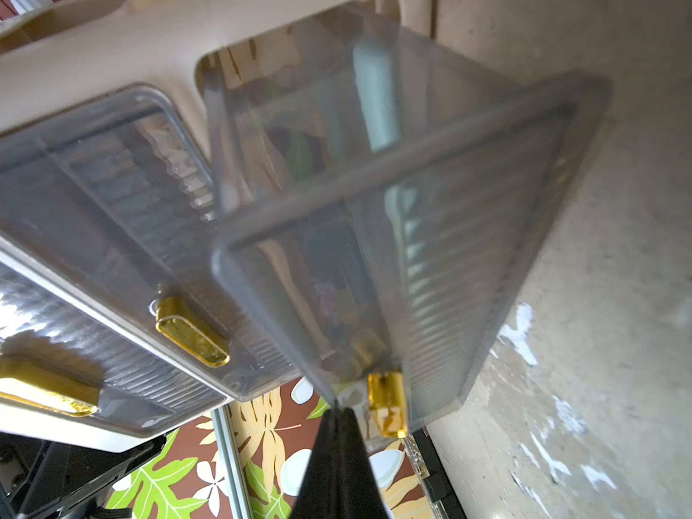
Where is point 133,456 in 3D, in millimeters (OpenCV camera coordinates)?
(-173, 149, 231)

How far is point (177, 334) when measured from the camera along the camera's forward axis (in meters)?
0.124

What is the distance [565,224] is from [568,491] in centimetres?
12.9

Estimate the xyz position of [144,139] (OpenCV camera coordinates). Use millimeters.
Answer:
(-54, -30, 75)

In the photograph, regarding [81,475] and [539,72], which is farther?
[81,475]

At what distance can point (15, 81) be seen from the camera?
2.42 inches

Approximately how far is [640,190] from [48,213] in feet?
0.478

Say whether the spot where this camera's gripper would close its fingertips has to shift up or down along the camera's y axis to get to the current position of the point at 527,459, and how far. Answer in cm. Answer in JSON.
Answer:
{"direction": "down", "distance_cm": 5.4}

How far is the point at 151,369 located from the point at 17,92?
0.131m

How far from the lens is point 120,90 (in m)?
0.068

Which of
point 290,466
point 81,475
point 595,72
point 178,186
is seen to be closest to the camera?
point 595,72

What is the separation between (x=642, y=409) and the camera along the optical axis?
85 millimetres

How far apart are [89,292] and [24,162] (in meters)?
0.045

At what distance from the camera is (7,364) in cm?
11.7

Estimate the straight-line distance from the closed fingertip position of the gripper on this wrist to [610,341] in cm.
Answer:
8.4

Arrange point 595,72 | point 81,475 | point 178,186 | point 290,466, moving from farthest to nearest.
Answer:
1. point 290,466
2. point 81,475
3. point 178,186
4. point 595,72

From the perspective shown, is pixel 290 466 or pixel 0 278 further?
pixel 290 466

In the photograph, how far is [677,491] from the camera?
0.084 metres

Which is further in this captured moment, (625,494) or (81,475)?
(81,475)

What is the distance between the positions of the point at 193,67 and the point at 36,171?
0.047 meters

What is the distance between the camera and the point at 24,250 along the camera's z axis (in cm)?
8.1

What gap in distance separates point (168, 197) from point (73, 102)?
0.029 meters

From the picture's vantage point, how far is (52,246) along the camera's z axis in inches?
3.28

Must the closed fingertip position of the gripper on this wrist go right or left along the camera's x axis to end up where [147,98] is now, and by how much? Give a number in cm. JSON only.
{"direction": "left", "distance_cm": 4.7}

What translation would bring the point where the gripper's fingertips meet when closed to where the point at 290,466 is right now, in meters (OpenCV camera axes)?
(-0.122, 0.381, 0.554)

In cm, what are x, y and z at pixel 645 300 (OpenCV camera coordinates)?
(7.2, 0.9, 7.2)

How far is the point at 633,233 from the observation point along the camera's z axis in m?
0.069
